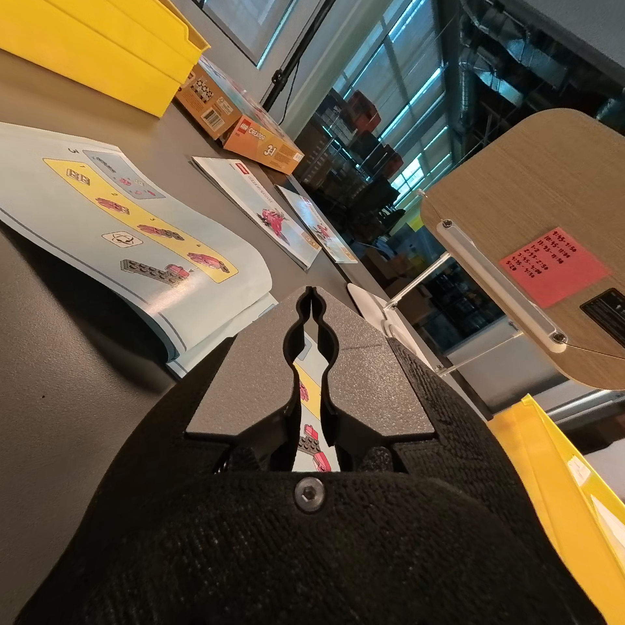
[request] Which one is closer to the lens, the spot at (97, 119) or the spot at (0, 150), in this image?
A: the spot at (97, 119) B: the spot at (0, 150)
[reply] B: the spot at (0, 150)
[request] What is the direct line distance between the spot at (591, 51) and the spot at (198, 483)?
A: 474.1cm B: 332.0cm
[reply] B: 332.0cm
[request] Is it the spot at (146, 270) or the spot at (198, 483) that's farther from the camera?
A: the spot at (198, 483) B: the spot at (146, 270)
[reply] B: the spot at (146, 270)
[request] Would you say the spot at (406, 424) is behind the spot at (591, 51), depth-wise, from the camera's view?
A: Yes B: No
[reply] B: No
[request] Work out how far the spot at (405, 312) is from the camera's viewpoint.
A: 82.4cm B: 45.1cm C: 274.9cm D: 150.5cm
[reply] C: 274.9cm
[request] I need the actual distance from the spot at (146, 270) to the spot at (405, 312), not the on-screen one.
A: 133.8cm B: 30.3cm C: 63.7cm D: 281.2cm
[reply] D: 281.2cm
